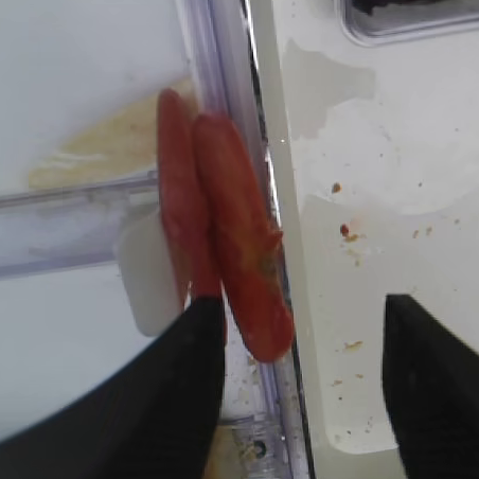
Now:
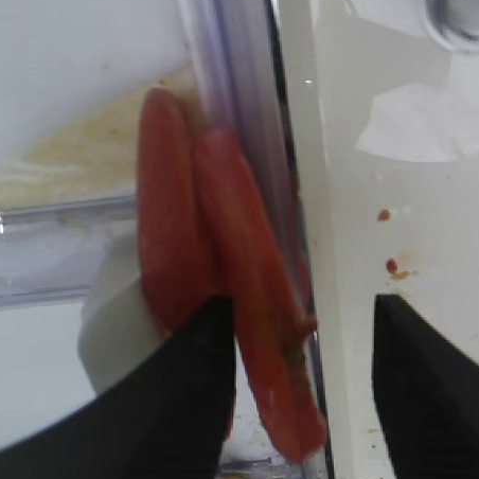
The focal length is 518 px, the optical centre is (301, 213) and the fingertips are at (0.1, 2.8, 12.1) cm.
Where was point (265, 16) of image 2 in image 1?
[245, 33]
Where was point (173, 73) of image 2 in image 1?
[177, 82]
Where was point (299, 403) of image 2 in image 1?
[275, 302]
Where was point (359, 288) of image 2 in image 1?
[320, 248]
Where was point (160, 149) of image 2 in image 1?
[173, 124]
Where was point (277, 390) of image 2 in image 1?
[254, 302]
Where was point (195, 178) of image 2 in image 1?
[195, 150]
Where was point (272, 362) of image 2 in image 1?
[251, 281]
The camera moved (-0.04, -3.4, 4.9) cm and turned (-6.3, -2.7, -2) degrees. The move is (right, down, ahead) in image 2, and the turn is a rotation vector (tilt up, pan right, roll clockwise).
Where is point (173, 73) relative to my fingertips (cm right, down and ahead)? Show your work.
In image 1: (177, 82)
Lens distortion: small
Without the rotation = (177, 82) rotated by (6.3, 2.7, 2) degrees = (204, 17)
Parallax in y = 17 - 73 = -56 px
Pixels from centre = 17 - 213 = -196 px
Depth = (focal length × move down - pixels from centre × move ahead) / parallax = (518 × (-3.4) - (-196) × 4.9) / (-56) = (-1761.2 - (-960.4)) / (-56) = -800.8 / (-56) = 14.3 cm
Right of the camera = (x - centre x) × depth / focal length = (173 - 301) × 14.3 / 518 = -3.5 cm
Down from the camera = (y - centre y) × depth / focal length = (73 - 213) × 14.3 / 518 = -3.9 cm
Offset = (right, down, depth) - fingertips = (-3.5, -3.9, 14.3) - (0.1, 2.8, 12.1) = (-3.6, -6.7, 2.2) cm
Between the fingers? no
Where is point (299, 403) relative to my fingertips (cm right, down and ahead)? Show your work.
In image 1: (275, 302)
Lens distortion: small
Without the rotation = (275, 302) rotated by (6.3, 2.7, 2) degrees = (298, 244)
Parallax in y = 244 - 403 = -159 px
Pixels from centre = 244 - 213 = 31 px
Depth = (focal length × move down - pixels from centre × move ahead) / parallax = (518 × (-3.4) - 31 × 4.9) / (-159) = (-1761.2 - 151.9) / (-159) = -1913.1 / (-159) = 12.0 cm
Right of the camera = (x - centre x) × depth / focal length = (299 - 301) × 12.0 / 518 = 0.0 cm
Down from the camera = (y - centre y) × depth / focal length = (403 - 213) × 12.0 / 518 = 4.4 cm
Offset = (right, down, depth) - fingertips = (0.0, 4.4, 12.0) - (0.1, 2.8, 12.1) = (-0.1, 1.6, -0.1) cm
Between the fingers? maybe
